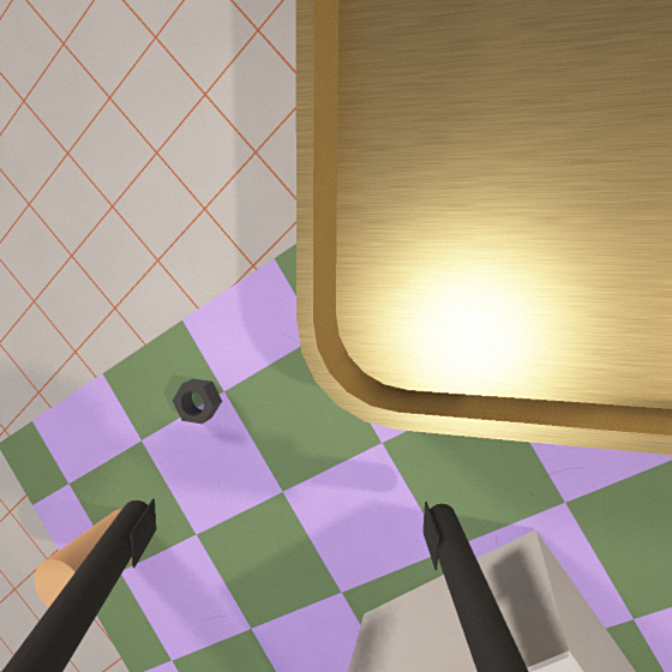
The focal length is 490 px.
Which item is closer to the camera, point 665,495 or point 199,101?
point 665,495

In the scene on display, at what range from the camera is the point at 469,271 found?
16.9cm

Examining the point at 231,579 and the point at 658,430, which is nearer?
the point at 658,430

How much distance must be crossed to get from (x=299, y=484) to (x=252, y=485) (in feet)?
0.069

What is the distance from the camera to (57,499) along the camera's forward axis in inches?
9.21

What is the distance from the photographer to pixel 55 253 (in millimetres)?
214

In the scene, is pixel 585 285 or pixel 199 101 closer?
pixel 585 285

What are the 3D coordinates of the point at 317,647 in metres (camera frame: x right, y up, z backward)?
(-0.008, -0.134, -0.209)

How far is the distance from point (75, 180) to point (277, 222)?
93 mm

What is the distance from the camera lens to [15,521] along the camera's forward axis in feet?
0.798

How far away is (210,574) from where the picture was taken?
0.714 ft

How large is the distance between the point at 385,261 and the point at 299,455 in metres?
0.086

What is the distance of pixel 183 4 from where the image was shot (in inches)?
7.25

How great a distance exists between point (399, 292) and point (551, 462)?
82mm

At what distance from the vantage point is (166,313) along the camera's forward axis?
0.205 m

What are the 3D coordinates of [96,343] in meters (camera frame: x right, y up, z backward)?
(-0.106, -0.003, -0.216)

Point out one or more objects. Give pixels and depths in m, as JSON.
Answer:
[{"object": "tray", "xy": [489, 216], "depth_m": 0.165}, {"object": "nut", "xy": [189, 405], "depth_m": 0.204}]

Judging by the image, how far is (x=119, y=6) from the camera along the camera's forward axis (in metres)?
0.191
